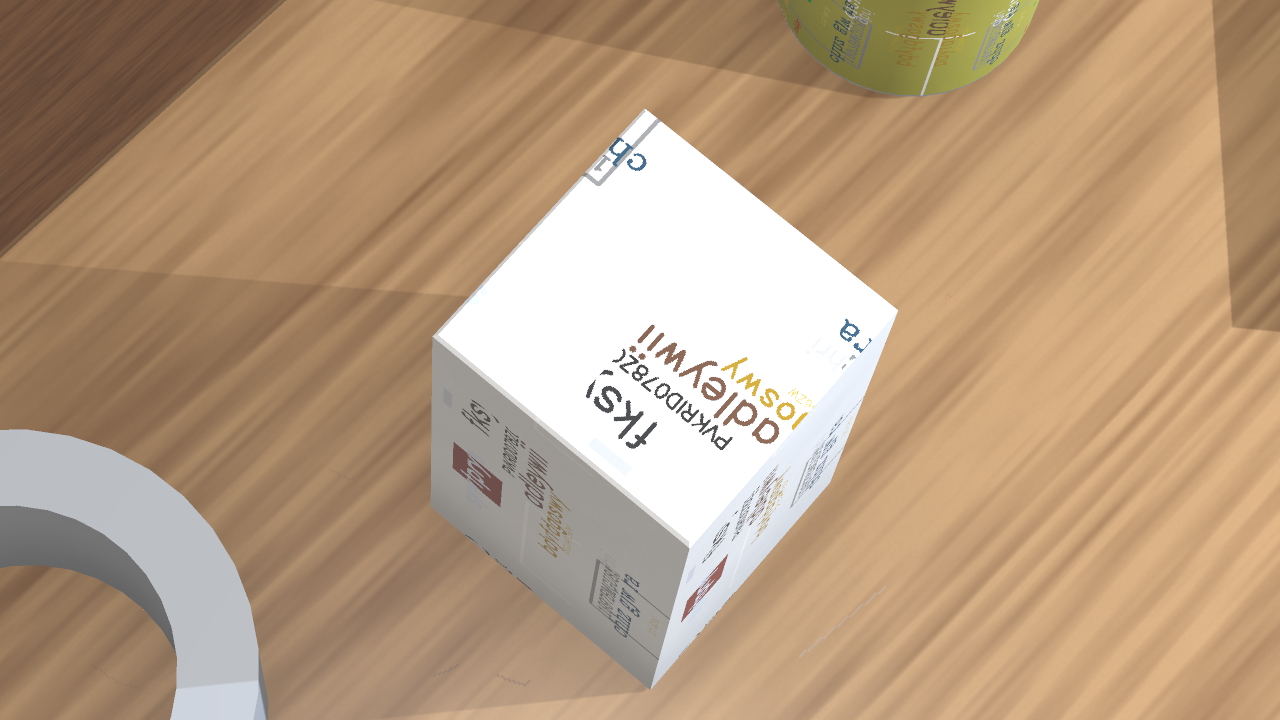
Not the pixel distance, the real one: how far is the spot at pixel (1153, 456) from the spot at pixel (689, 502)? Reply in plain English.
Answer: Roughly 17.8 cm in a straight line.
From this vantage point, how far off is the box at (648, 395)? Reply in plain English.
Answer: I'd estimate 66.3 cm.
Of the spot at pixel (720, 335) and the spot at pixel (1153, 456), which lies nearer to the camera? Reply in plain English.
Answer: The spot at pixel (720, 335), I think.
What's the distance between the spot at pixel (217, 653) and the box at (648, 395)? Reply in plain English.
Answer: roughly 12.0 cm
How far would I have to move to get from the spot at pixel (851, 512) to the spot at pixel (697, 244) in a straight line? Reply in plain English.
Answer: About 13.0 cm.
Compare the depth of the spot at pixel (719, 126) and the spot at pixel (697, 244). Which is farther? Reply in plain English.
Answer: The spot at pixel (719, 126), it's more distant.
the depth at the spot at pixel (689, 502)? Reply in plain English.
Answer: The camera is 65.7 cm from the spot at pixel (689, 502).
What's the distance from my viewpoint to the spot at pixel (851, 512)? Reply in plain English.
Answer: 78.4 cm, roughly.
